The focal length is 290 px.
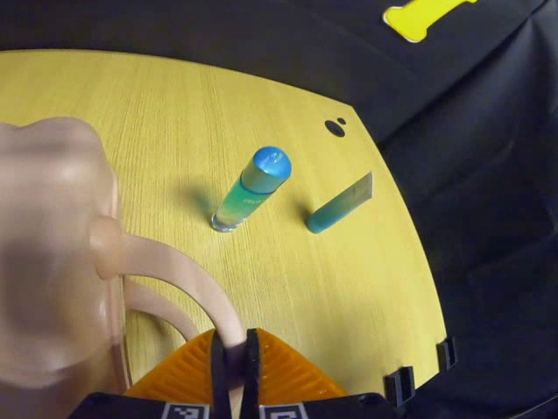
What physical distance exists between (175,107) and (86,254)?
0.385 metres

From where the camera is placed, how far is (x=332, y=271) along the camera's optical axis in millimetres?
398

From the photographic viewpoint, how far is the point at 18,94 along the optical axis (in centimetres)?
26.6

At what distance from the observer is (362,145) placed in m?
0.632

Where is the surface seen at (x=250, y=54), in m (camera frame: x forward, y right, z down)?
(0.471, -0.045, -0.343)

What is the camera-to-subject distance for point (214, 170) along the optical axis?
0.382 metres

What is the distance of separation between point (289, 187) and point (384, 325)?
0.991 ft

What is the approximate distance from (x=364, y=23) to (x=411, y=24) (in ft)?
0.388

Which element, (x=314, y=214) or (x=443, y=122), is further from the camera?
(x=443, y=122)

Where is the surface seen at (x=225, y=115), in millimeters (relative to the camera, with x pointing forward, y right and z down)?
(451, -88, -184)

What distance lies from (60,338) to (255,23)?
53.5 cm

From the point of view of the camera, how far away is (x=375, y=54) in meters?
0.501

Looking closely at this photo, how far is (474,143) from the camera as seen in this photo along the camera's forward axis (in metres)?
0.655

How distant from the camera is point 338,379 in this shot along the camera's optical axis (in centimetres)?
30.4

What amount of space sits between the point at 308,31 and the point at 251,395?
0.568m

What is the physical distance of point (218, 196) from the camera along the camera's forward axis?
364 millimetres

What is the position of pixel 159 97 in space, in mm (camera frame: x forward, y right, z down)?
(401, -192, -213)

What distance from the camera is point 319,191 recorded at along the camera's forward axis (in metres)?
0.472

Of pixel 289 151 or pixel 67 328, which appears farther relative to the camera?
pixel 289 151

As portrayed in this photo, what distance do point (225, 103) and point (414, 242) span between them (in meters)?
0.497

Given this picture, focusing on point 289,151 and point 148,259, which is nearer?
point 148,259

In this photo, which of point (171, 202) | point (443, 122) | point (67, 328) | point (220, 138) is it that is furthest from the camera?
point (443, 122)

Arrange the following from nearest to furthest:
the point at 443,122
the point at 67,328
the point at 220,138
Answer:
the point at 67,328
the point at 220,138
the point at 443,122
